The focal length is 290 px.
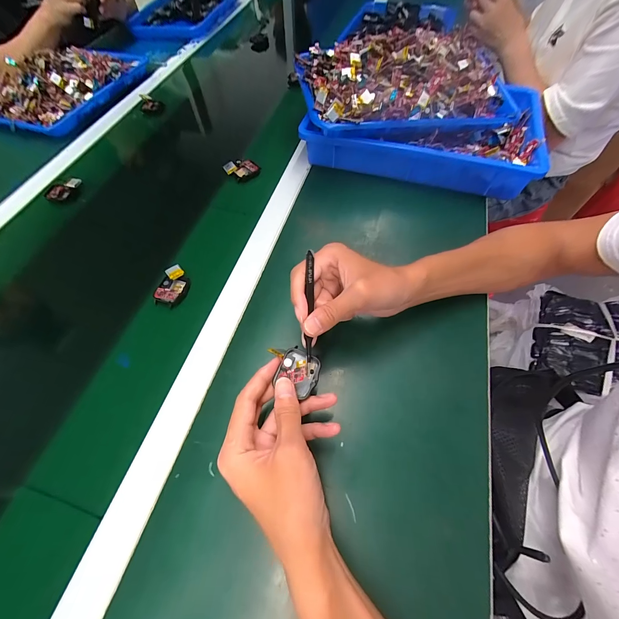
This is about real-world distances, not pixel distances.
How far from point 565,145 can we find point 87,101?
104.5cm

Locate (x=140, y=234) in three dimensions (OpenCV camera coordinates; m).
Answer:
(-0.709, -0.314, 1.204)

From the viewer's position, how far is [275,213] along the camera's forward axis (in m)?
0.52

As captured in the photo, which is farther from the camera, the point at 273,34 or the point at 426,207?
the point at 273,34

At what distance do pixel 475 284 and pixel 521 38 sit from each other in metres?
0.68

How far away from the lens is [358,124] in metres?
0.41

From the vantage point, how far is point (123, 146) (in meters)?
1.02

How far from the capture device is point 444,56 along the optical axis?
458 millimetres

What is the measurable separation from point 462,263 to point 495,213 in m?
0.61

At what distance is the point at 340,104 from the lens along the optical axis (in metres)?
0.42

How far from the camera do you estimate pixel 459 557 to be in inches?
9.68

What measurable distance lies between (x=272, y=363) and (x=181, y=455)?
0.14 m

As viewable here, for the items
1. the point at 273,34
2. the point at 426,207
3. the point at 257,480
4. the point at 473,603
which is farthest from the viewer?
the point at 273,34

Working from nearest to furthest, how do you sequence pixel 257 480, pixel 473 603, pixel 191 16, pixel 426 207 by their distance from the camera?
pixel 257 480 → pixel 473 603 → pixel 426 207 → pixel 191 16

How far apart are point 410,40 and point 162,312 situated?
1.821ft

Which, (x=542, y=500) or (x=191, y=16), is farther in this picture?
(x=191, y=16)

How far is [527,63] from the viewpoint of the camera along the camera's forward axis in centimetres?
63.3

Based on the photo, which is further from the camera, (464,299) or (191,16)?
(191,16)

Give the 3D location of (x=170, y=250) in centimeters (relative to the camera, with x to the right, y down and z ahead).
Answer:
(-60.5, -25.9, 125.0)

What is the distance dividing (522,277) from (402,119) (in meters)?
0.28

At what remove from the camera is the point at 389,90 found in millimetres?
432

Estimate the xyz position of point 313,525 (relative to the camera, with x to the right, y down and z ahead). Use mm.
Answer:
(3, 148, 196)

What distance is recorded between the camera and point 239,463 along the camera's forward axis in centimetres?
21.4
